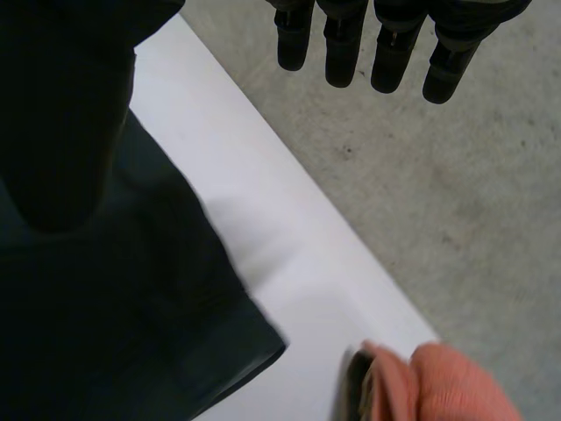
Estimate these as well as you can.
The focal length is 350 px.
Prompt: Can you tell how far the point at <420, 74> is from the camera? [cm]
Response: 49.4 centimeters.

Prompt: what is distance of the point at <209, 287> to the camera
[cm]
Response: 25.0 centimeters.

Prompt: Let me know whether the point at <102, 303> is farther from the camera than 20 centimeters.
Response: No.

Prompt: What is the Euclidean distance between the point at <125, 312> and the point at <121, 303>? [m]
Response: 0.005 meters.

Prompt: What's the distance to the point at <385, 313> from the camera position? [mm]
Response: 457 millimeters.

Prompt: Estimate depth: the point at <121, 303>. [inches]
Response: 6.8 inches.

